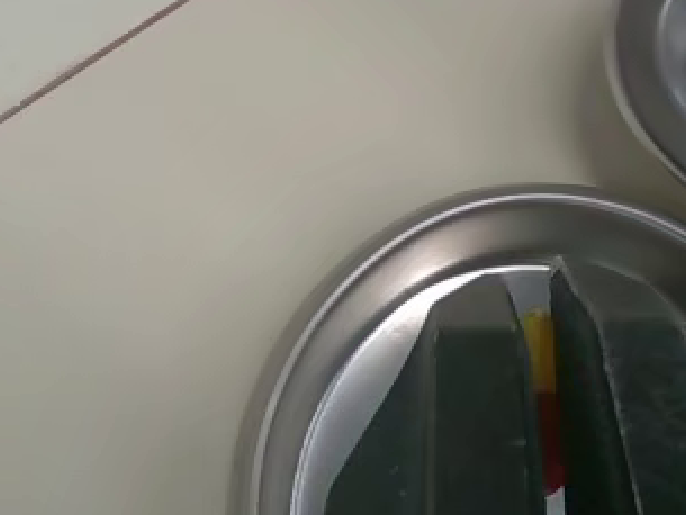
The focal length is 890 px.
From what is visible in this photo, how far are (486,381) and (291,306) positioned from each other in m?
0.12

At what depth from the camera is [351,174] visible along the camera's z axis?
7.87 inches

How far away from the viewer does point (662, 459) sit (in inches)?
2.47

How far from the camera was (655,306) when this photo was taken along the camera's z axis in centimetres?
8.1

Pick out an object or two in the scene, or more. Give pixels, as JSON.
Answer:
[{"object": "red-yellow capsule", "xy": [536, 347]}]

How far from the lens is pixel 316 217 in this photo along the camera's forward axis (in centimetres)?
19.6

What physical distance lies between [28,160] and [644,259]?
0.461ft

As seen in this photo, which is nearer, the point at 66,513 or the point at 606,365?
the point at 606,365

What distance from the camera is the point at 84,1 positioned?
237 mm

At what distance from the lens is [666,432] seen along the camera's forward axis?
6.5 centimetres

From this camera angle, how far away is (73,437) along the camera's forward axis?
178mm

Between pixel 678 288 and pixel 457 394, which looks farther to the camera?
pixel 678 288

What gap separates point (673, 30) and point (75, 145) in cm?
14.1

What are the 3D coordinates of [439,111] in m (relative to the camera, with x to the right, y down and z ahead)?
(0.023, -0.034, 0.206)

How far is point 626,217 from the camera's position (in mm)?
168

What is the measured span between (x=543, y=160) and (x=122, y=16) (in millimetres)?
115

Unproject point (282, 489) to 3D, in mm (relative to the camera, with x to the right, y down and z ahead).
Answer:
(-10, 39, 155)

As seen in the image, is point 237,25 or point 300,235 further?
point 237,25
